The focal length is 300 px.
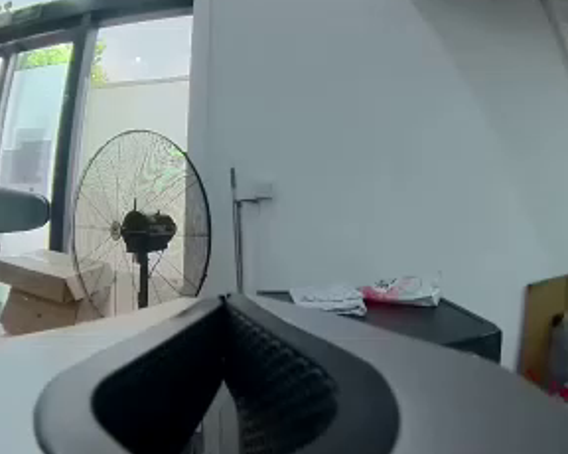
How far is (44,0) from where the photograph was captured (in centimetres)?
149.8

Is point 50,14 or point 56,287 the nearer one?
point 56,287

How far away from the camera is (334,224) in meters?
1.37

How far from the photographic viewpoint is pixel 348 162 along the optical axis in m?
1.36

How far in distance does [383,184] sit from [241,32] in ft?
3.43

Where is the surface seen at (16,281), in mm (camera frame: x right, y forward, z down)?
(-1363, 1224, 375)

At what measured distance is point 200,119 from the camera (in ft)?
4.36

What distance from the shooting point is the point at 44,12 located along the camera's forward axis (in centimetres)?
142.7

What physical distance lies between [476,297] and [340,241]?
0.74 m

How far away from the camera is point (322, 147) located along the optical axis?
135.1cm

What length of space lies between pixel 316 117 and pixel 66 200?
1.60 meters

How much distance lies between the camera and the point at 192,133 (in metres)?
1.33

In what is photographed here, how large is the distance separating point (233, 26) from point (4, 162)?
6.457 ft

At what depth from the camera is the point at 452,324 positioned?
743mm

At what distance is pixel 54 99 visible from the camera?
1.58m

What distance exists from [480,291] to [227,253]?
122.7 cm

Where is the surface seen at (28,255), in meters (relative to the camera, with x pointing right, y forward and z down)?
(-1.442, 1.376, 0.252)

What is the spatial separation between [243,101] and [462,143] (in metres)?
1.10

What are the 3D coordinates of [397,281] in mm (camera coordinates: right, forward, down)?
(367, 990, 183)
